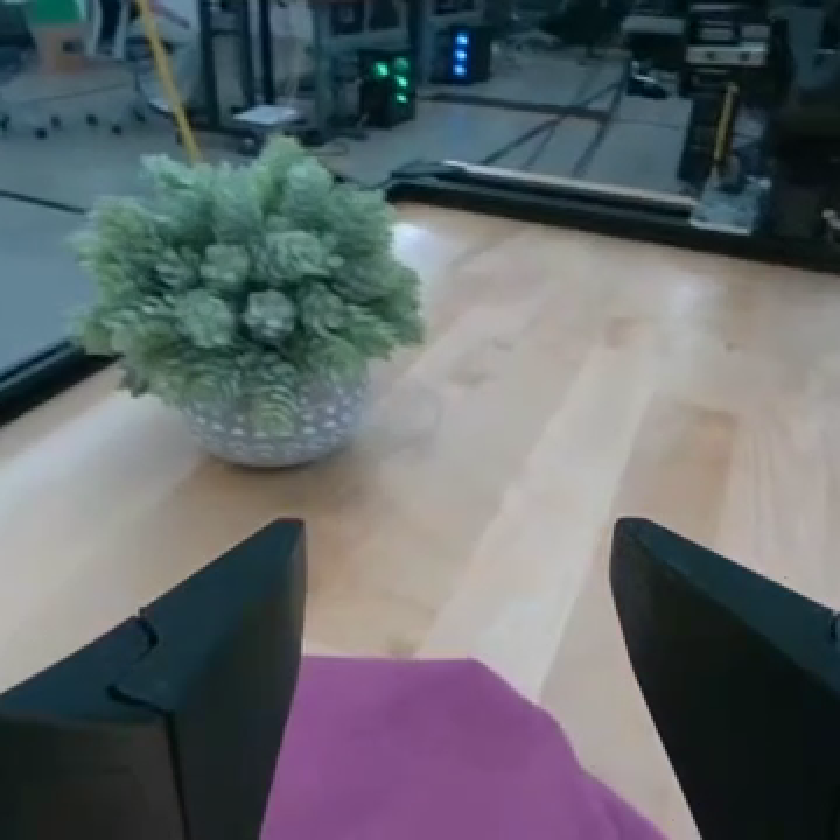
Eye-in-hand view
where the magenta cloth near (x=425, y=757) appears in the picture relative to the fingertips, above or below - below
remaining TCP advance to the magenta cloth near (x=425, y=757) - 6.2 centimeters
